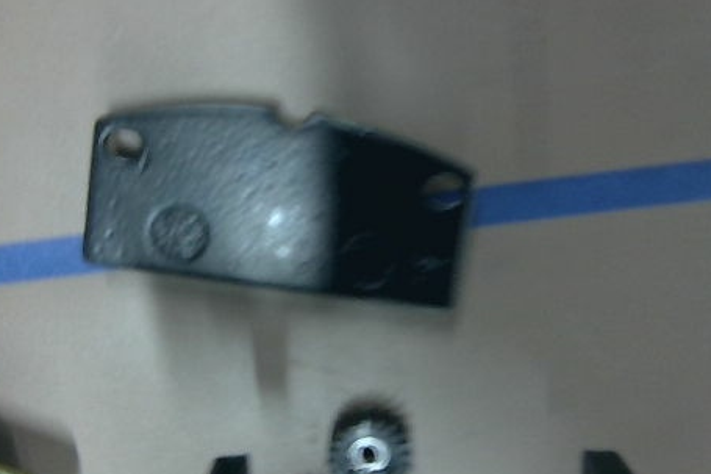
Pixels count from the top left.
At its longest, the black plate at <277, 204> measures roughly 3 inches.
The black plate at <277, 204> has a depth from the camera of 7 inches.
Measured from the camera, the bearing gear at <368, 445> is 7 inches away.
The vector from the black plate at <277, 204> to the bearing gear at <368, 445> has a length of 3 inches.
